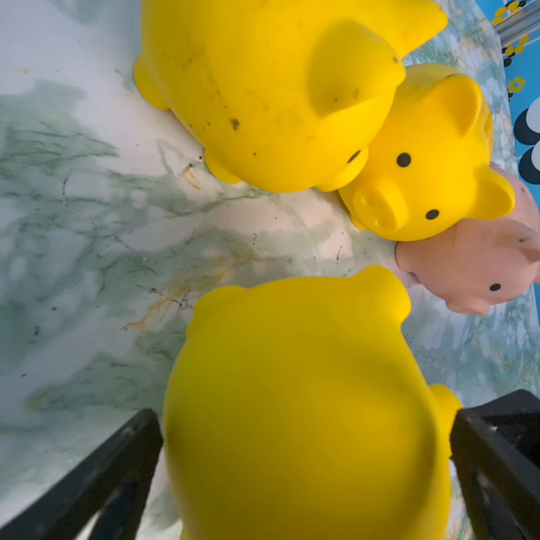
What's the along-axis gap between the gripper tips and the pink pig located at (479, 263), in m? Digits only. 0.135
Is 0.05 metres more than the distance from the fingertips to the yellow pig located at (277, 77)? Nope
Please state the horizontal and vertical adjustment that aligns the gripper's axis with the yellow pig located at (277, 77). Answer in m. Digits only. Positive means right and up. [-0.008, 0.092]
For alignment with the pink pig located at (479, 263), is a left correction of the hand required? Nope
